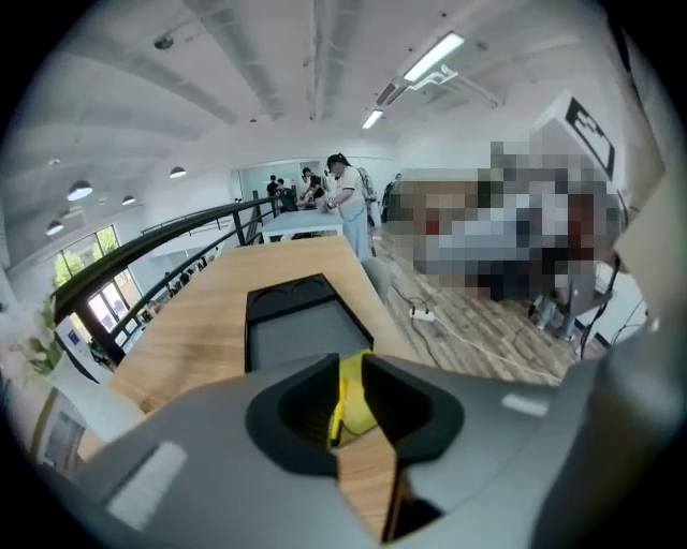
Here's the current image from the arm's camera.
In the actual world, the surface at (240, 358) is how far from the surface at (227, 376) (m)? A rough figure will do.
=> They're about 0.05 m apart.
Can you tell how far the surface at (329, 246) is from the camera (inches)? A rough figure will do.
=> It's 34 in away.
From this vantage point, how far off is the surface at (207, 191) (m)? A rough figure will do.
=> Its depth is about 4.24 m.
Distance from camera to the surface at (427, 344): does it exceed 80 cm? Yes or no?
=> Yes.
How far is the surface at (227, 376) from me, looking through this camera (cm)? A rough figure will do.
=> Close to 25 cm.
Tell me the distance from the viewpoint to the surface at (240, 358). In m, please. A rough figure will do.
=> Roughly 0.29 m from the viewpoint.
